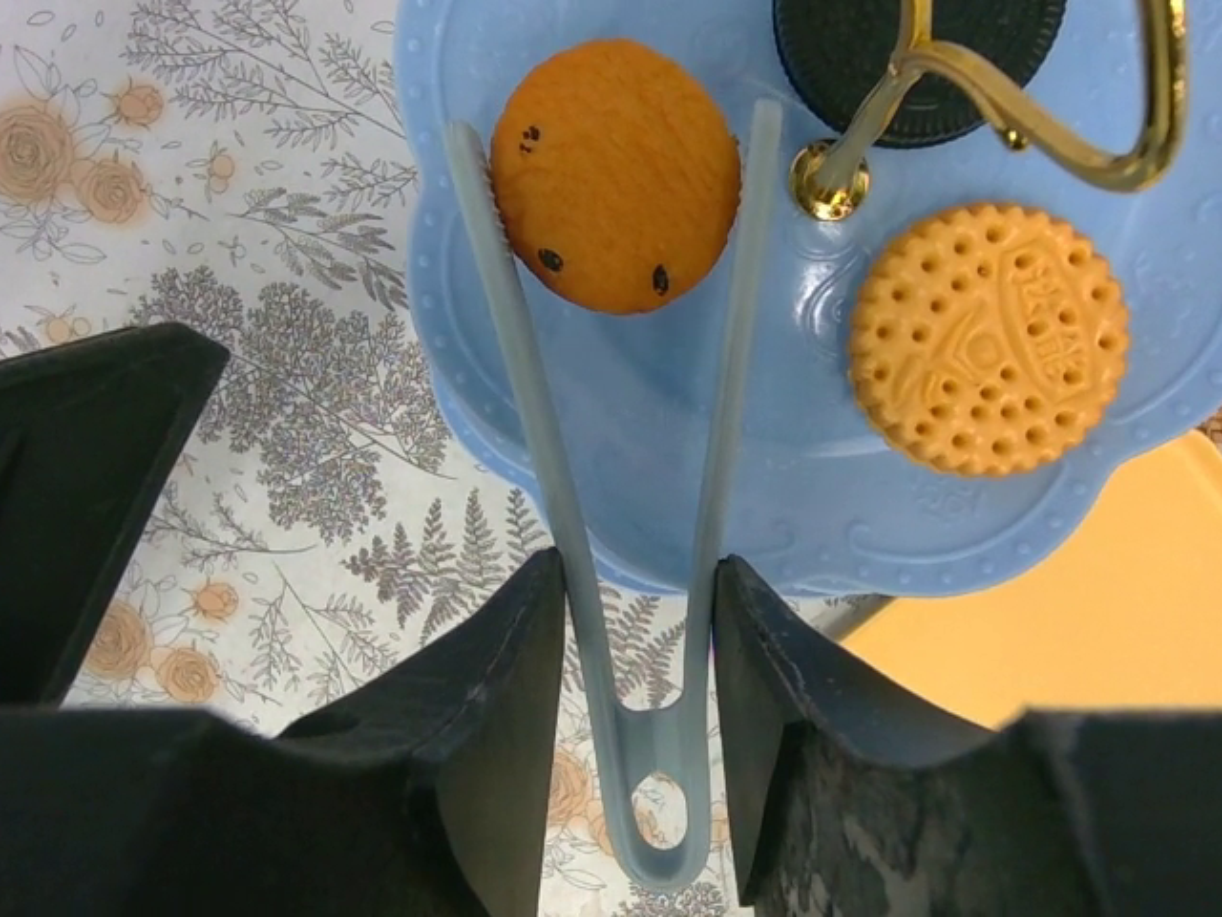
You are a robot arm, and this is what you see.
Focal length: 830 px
<question>Where would you grab the orange biscuit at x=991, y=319, its left or right side, to pull it out toward the nearest side edge of the image?
Options: right | left</question>
<answer>right</answer>
<question>If someone looks at this photo as it is, which side, right or left, should they search for the orange biscuit?
Options: left | right</question>
<answer>right</answer>
